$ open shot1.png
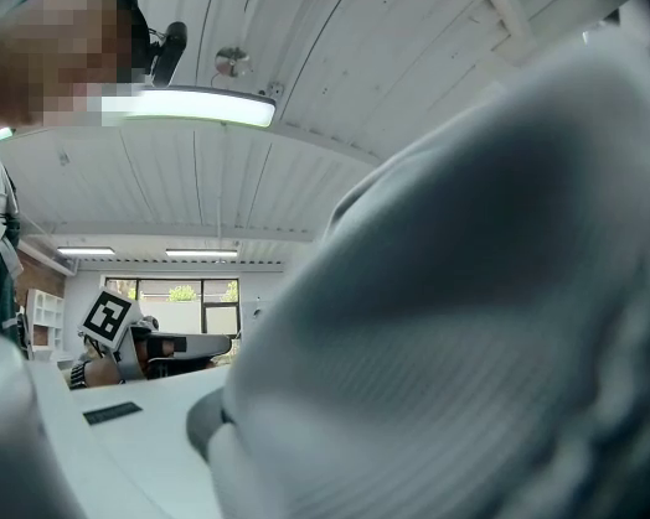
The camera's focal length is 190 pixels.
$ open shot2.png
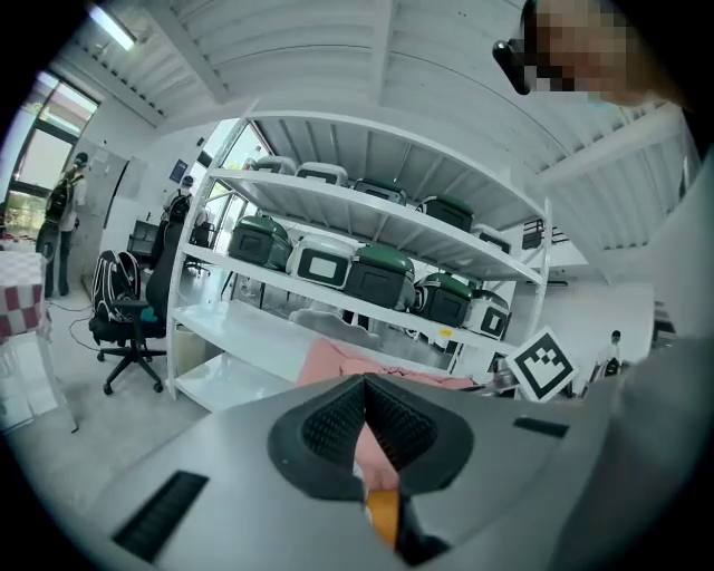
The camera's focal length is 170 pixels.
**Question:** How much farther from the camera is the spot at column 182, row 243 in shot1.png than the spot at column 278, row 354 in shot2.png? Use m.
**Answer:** 2.27m.

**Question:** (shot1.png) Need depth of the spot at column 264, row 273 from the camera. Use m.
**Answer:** ~4.62m.

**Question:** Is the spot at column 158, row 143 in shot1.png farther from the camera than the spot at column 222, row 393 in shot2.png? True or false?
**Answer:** True.

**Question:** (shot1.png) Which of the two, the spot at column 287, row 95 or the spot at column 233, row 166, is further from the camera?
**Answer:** The spot at column 233, row 166.

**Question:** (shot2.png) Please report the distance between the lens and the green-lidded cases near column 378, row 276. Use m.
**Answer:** ~0.71m.

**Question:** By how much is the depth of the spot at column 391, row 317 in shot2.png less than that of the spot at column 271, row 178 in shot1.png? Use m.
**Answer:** 1.41m.

